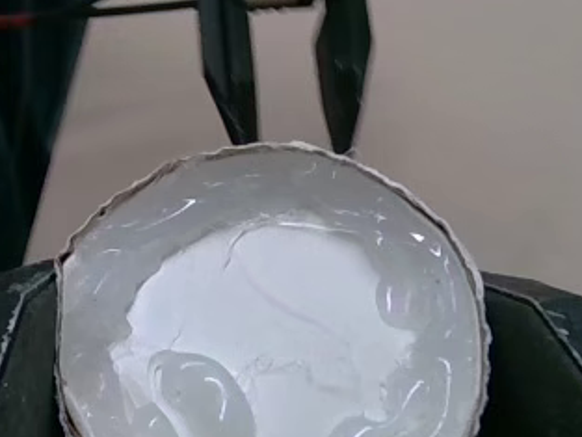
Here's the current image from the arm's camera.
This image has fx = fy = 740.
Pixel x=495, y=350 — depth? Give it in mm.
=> 92 mm
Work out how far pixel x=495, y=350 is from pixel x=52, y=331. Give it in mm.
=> 55 mm
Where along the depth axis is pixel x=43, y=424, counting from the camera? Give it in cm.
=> 8.2 cm
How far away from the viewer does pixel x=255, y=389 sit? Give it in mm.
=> 91 mm
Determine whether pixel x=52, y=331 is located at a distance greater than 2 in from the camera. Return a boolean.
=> true
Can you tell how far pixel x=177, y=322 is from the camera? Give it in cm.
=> 9.6 cm
